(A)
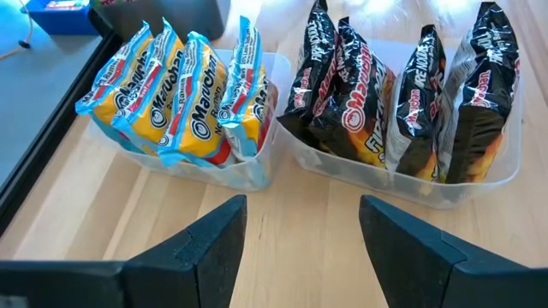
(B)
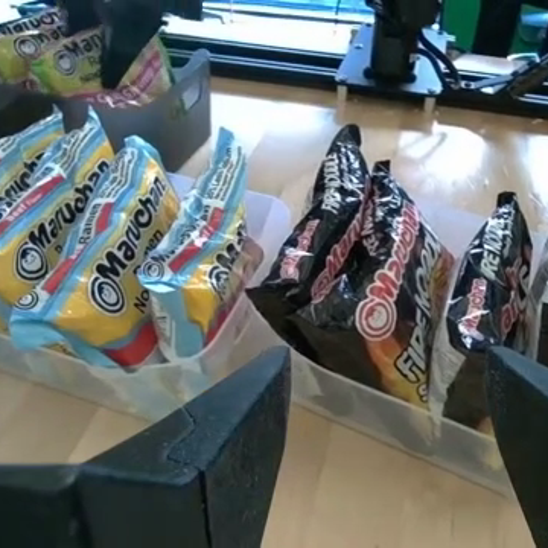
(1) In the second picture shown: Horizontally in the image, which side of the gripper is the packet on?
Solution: left
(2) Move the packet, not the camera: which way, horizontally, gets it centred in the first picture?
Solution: left
